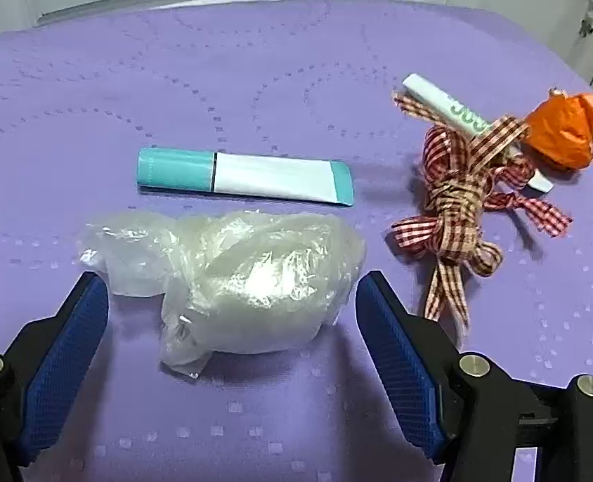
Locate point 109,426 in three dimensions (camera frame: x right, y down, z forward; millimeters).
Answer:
(-55, 60, 118)

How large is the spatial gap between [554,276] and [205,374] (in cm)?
14.9

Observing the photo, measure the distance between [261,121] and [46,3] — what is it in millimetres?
490

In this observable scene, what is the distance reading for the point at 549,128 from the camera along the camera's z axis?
18.7 centimetres

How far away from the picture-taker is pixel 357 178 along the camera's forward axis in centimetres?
19.1

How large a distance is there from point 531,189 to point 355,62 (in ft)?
0.421

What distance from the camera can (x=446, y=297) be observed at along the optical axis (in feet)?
0.496

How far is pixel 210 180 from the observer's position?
0.555ft

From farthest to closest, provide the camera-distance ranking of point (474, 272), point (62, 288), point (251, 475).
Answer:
point (474, 272) > point (62, 288) > point (251, 475)

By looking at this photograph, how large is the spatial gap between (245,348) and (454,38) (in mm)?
275

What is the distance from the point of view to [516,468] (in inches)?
4.82

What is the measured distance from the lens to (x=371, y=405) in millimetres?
134

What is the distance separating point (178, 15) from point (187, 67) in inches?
2.88

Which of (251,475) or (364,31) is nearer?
(251,475)

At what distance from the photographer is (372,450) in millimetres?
125

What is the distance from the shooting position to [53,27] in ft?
0.818

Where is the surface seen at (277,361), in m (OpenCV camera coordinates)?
(-0.005, 0.040, 0.139)

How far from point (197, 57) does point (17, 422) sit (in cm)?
22.6

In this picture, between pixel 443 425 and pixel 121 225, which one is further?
pixel 121 225

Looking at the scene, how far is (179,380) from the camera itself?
13.1 cm

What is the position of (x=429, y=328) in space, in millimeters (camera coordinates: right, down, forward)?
(31, 21, 98)

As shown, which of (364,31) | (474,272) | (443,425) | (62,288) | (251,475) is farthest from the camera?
(364,31)

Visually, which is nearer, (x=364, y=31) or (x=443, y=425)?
(x=443, y=425)
